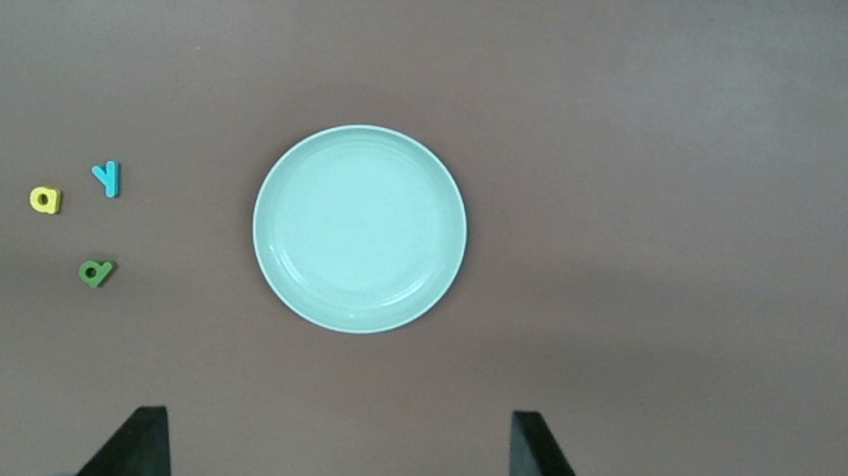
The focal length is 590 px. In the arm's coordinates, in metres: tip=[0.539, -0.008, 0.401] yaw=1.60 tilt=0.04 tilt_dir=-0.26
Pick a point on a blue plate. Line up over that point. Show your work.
Blue plate: at (360, 217)
Where the gripper would land: (373, 208)
Offset right in the image ≈ -0.012 m
Offset up in the image ≈ -0.008 m
Image right, in the arm's axes = (cos(yaw), sin(yaw)) = (cos(1.60), sin(1.60)) = (-0.029, 1.000)
Image up, in the arm's axes = (-sin(yaw), cos(yaw)) = (-1.000, -0.029)
Move = offset right · image right + offset up · image up = -0.012 · (-0.029, 1.000) + (-0.008) · (-1.000, -0.029) = (0.008, -0.012) m
New position = tip + move = (0.539, -0.008) + (0.008, -0.012) = (0.547, -0.020) m
Distance to move = √(0.008² + (-0.012)²) = 0.014 m
Lined up before the move (within 0.02 m)? 0.014 < 0.02, so yes
